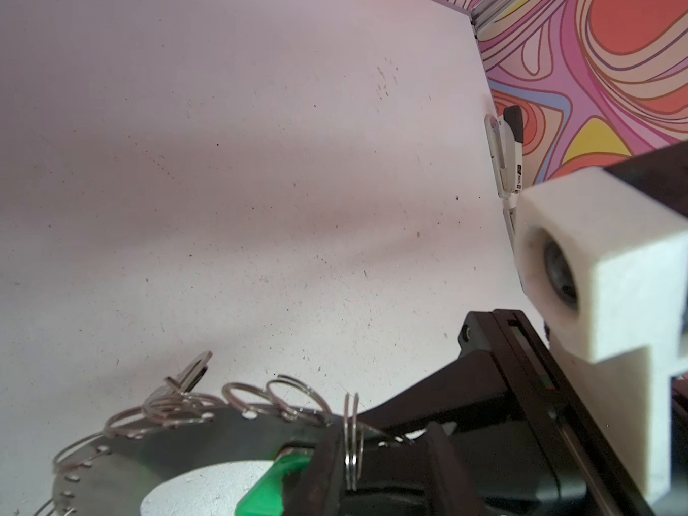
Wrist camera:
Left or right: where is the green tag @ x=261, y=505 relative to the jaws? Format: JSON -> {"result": "left"}
